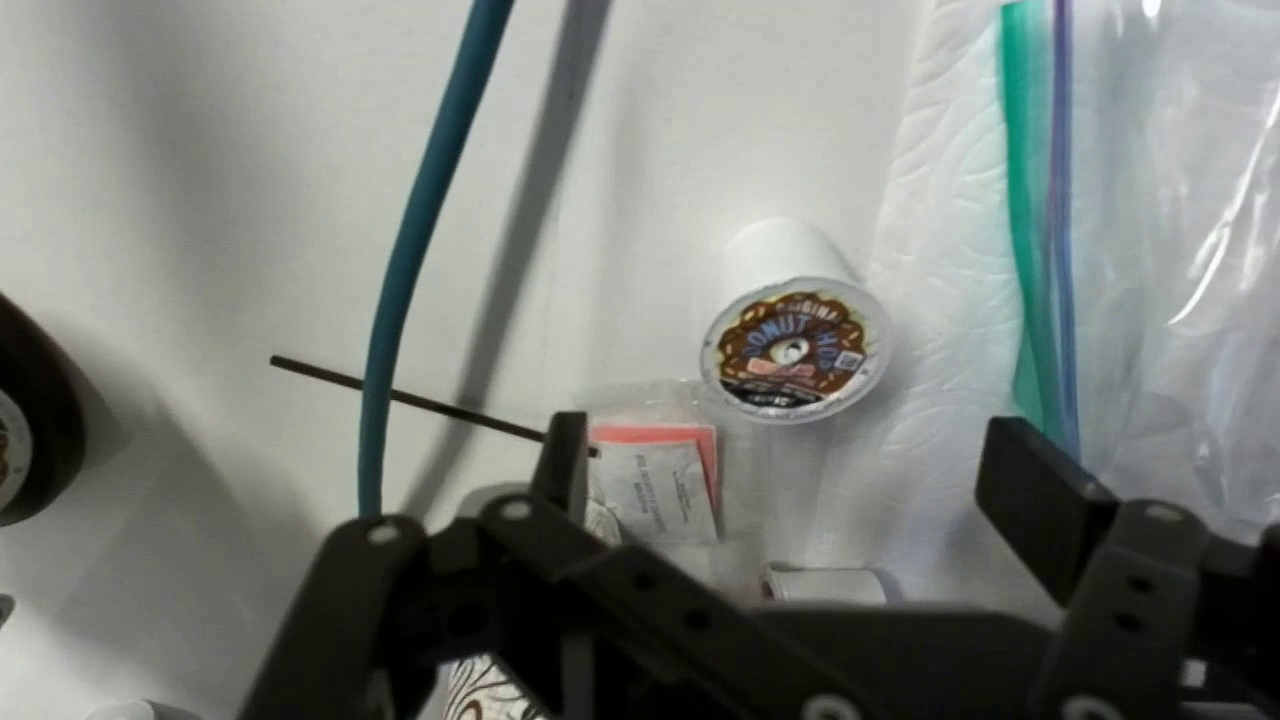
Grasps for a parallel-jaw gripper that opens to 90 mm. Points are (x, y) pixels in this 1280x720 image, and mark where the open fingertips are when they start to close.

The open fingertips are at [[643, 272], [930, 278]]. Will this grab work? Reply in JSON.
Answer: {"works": true}

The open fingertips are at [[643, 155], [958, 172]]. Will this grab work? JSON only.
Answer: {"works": false, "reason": "slips"}

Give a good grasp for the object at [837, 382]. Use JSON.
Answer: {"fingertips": [[662, 321], [907, 269]]}

